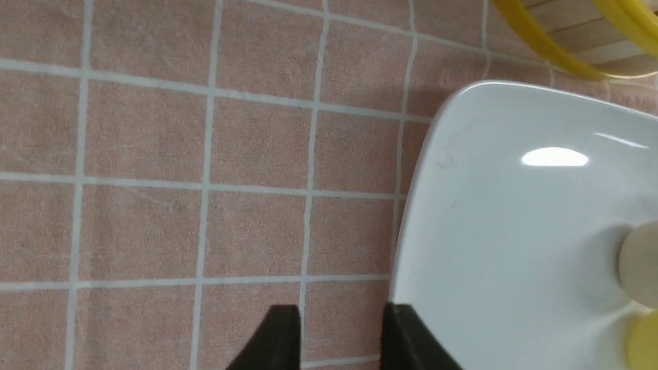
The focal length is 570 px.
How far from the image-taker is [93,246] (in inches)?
8.52

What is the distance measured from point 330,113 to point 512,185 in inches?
4.39

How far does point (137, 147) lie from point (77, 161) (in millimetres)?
23

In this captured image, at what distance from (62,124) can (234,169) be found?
6.8 cm

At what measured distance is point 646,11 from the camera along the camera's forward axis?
264mm

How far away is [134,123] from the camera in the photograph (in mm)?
222

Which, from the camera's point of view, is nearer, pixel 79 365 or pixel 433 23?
pixel 79 365

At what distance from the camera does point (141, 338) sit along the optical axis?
0.225 m

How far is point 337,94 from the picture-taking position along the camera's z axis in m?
0.262

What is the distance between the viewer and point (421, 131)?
0.285 m

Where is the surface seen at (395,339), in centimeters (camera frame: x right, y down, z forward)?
(1.1, 2.7, 9.8)

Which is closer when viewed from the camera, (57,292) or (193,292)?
(57,292)

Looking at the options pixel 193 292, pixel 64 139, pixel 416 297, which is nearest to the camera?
pixel 64 139

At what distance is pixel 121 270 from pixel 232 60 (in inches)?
3.79

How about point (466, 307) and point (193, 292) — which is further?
point (466, 307)

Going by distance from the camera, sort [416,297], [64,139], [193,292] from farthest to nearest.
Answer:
[416,297] > [193,292] > [64,139]

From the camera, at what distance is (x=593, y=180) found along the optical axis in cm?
33.3

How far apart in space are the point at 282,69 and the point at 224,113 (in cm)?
3.3

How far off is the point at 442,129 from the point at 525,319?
0.125 meters

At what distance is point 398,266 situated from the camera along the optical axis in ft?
0.842

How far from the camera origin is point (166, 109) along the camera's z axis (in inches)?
8.95

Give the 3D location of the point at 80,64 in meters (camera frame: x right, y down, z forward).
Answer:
(-0.093, -0.045, 0.213)

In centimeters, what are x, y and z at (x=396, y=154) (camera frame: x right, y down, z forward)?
(3.3, -1.5, 27.8)
